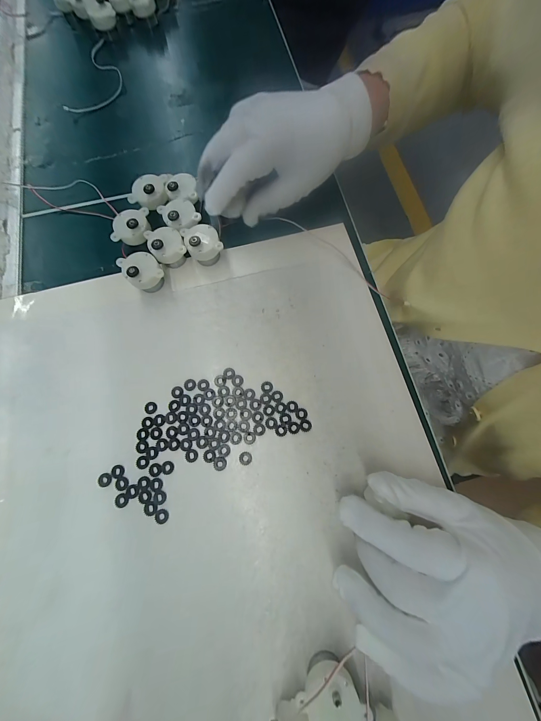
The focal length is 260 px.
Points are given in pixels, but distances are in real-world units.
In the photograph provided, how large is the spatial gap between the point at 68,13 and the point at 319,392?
609mm

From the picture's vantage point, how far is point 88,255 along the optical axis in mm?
269

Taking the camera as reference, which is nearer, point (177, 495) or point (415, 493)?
point (415, 493)

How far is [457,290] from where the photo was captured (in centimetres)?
20.3

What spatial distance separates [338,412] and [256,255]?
176mm

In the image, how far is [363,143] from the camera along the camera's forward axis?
0.239m

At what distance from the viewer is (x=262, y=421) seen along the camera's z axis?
222 millimetres

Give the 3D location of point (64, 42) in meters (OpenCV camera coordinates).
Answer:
(-0.289, -0.445, 0.358)

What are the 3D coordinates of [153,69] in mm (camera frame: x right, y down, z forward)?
(-157, -389, 341)

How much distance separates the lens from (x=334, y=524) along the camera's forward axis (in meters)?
0.201

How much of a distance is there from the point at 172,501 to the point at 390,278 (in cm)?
33.3

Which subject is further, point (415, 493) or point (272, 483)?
point (272, 483)

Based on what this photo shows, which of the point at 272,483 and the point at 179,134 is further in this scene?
the point at 179,134

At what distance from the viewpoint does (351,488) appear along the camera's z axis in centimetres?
20.8

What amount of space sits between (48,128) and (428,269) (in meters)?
0.467

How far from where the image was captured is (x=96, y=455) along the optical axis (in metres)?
0.217

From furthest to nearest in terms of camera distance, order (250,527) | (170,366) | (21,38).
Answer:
(21,38)
(170,366)
(250,527)

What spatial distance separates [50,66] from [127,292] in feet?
1.183

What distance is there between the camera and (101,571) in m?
0.199

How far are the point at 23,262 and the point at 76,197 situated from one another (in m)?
0.090

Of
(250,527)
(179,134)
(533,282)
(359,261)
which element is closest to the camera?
(533,282)

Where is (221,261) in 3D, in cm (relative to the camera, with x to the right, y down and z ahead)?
(-5.1, -10.2, 26.4)

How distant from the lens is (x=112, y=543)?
0.204 m
